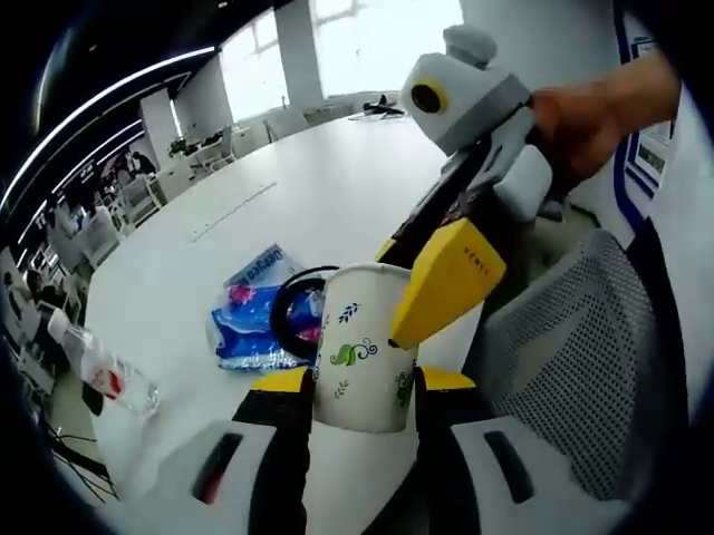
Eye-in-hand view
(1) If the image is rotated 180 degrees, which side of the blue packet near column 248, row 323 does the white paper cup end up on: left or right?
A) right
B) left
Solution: B
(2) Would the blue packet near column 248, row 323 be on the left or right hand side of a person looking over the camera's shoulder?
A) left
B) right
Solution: A
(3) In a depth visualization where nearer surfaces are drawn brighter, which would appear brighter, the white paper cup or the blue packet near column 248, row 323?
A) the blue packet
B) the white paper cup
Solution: B
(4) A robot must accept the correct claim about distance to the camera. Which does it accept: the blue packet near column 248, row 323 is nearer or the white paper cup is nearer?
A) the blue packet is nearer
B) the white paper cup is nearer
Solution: B
